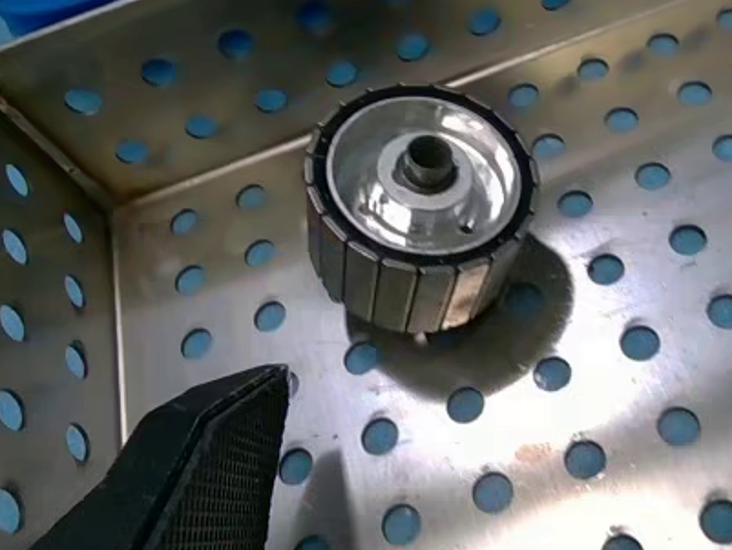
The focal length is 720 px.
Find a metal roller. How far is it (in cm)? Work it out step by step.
Position in the image: (420, 183)
Edge pixels: (421, 86), (421, 331)
Span in the image = 331 − 86 = 245 px
True span ≈ 3.9 cm
Distance from the camera = focal length × true span / span in the image = 720 × 3.9 / 245 = 11.5 cm
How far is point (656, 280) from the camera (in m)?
0.120
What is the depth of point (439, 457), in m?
0.111
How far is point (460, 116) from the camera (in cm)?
11.3
